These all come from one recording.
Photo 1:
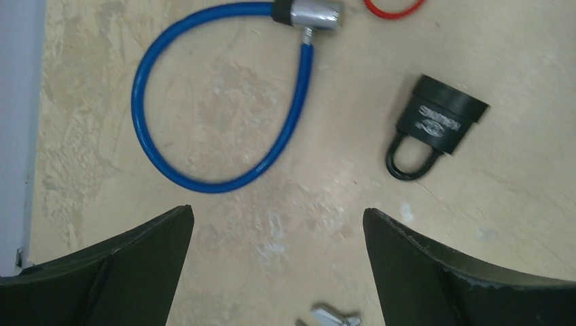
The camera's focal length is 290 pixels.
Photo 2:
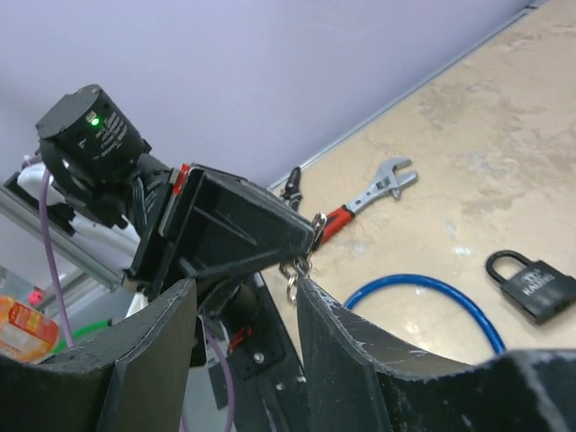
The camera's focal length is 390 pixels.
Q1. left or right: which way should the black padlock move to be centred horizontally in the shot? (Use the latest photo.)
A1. left

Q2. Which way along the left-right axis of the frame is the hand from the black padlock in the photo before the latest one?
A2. left

